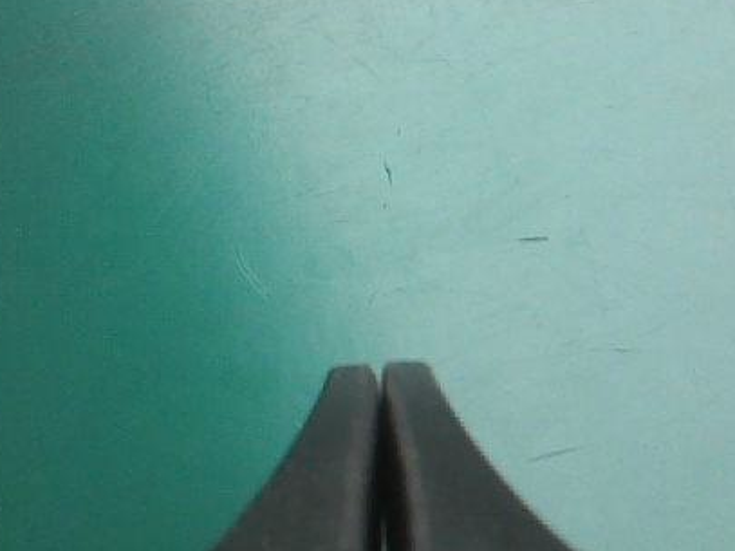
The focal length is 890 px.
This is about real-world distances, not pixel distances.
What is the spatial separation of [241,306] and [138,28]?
123 mm

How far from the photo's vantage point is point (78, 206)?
296 mm

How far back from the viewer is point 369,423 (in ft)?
0.327

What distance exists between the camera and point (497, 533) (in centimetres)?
7.9

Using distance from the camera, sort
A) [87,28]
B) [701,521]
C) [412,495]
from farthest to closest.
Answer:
[87,28], [701,521], [412,495]

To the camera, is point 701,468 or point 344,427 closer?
point 344,427

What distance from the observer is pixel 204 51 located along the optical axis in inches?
12.53

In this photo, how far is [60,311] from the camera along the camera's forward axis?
0.920ft

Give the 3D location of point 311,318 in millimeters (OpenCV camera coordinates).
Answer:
(-17, 13, 271)

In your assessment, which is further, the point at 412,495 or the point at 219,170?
the point at 219,170

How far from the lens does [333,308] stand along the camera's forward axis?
0.890 ft

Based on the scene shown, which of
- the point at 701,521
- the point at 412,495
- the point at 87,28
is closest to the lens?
the point at 412,495

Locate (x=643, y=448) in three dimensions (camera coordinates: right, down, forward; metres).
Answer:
(0.074, 0.046, 0.246)

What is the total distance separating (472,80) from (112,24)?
0.137m

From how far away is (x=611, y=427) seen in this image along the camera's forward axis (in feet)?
0.817

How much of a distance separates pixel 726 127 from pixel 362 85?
120 millimetres

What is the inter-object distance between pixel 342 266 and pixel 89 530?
0.333 feet

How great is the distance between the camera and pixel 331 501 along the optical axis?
0.085 meters

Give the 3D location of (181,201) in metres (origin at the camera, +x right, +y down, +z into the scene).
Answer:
(-0.061, -0.024, 0.293)

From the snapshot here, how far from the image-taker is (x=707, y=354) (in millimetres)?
254

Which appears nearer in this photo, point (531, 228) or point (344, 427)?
point (344, 427)
